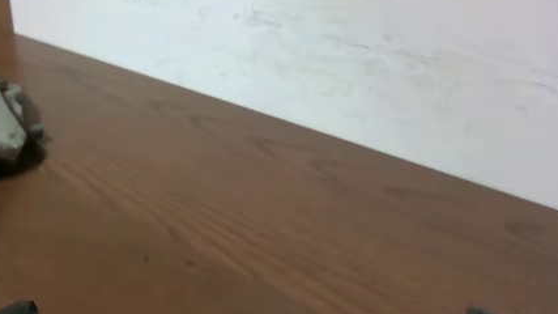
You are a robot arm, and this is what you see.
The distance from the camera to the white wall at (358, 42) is 60.3 cm.
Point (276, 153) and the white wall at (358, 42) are 19.2 cm apart.
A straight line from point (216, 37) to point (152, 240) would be 42.9 cm long.
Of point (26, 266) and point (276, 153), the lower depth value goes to point (26, 266).
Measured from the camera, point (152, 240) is 37.6 cm away.
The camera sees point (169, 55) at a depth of 76.5 cm.
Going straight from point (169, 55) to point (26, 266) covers 51.9 cm.
